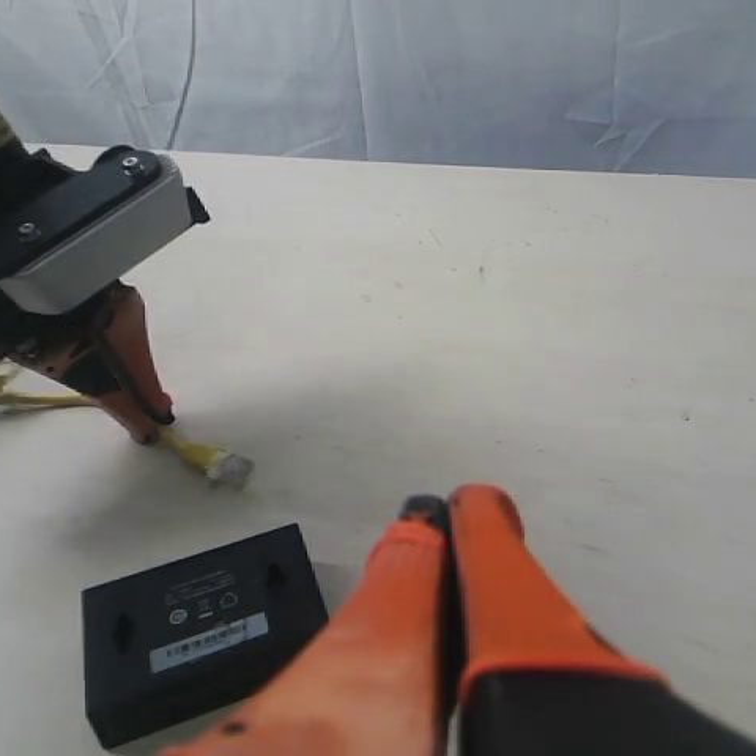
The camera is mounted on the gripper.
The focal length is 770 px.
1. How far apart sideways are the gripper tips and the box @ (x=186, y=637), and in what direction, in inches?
To line the gripper up with the box @ (x=186, y=637), it needs to move 3.6 inches to the left.
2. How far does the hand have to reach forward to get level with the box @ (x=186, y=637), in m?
Along where the gripper points, the separation between its tips and the box @ (x=186, y=637) is 0.125 metres.
